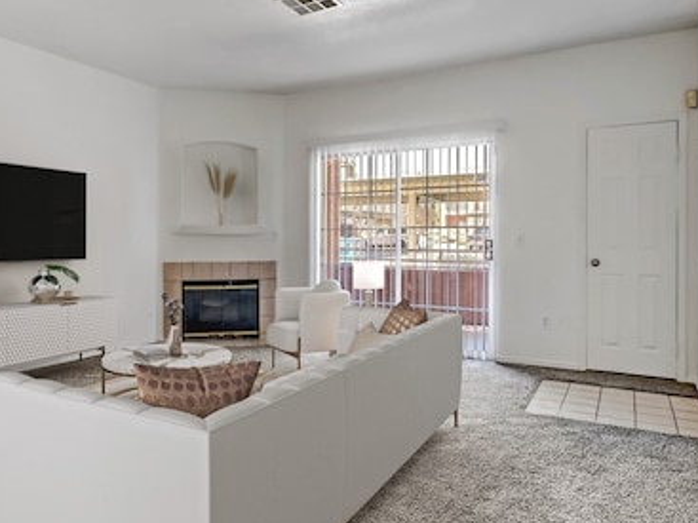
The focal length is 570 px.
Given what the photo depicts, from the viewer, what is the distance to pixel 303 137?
21.0 ft

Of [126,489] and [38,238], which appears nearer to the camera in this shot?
[126,489]

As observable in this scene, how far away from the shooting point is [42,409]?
1583 mm

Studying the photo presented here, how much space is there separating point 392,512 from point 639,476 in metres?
1.32

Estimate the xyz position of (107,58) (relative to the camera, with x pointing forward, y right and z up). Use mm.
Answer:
(4872, -2207, 1859)

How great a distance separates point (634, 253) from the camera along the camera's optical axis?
16.7 ft

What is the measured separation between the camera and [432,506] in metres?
2.55

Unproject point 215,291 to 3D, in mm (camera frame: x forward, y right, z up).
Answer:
(6239, -1508, -334)

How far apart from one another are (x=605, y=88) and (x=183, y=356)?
4098 millimetres

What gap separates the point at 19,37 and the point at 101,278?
89.6 inches

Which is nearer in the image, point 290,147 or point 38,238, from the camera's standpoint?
point 38,238

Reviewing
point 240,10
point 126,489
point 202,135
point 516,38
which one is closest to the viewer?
point 126,489

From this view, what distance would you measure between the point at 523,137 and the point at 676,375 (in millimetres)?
2290

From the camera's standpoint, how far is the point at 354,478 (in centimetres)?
218

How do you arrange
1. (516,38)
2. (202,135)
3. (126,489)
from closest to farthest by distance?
(126,489) → (516,38) → (202,135)

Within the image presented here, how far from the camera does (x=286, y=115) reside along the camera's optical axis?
648cm

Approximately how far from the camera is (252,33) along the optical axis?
14.5ft

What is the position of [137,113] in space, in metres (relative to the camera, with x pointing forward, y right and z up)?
(5.71, -2.24, 1.57)

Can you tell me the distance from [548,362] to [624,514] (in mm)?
2834

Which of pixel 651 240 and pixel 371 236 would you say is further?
pixel 371 236

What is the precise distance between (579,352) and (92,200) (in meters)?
4.61

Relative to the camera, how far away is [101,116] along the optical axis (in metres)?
5.26

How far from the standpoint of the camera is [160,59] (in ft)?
16.4
